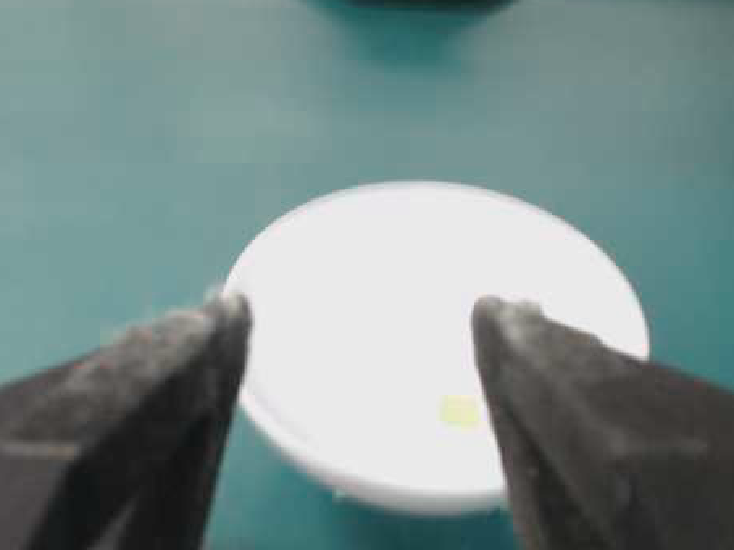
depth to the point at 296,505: 0.385 m
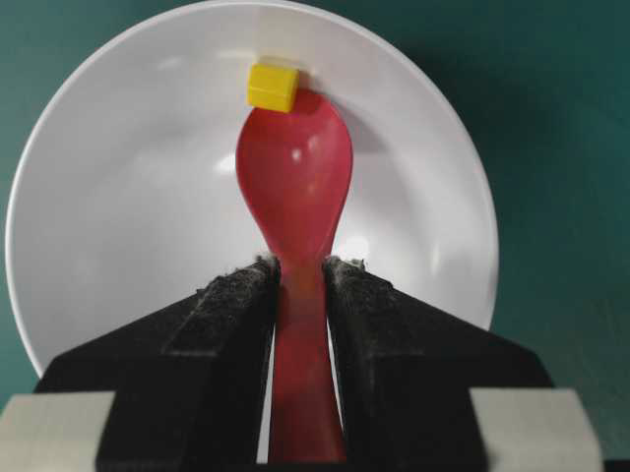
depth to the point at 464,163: 0.191 m
